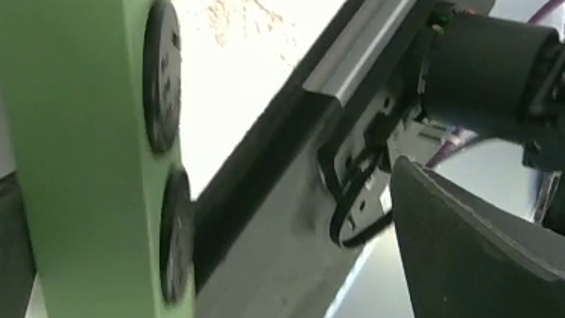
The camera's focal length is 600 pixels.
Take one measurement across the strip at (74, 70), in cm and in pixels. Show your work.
True span: about 3.8 cm
Edges: (0, 83), (179, 54)
Span in pixels = sqrt((179 - 0)^2 + (83 - 54)^2) = 181 px
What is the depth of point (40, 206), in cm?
12.6
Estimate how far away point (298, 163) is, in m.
0.270
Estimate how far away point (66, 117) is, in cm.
11.7
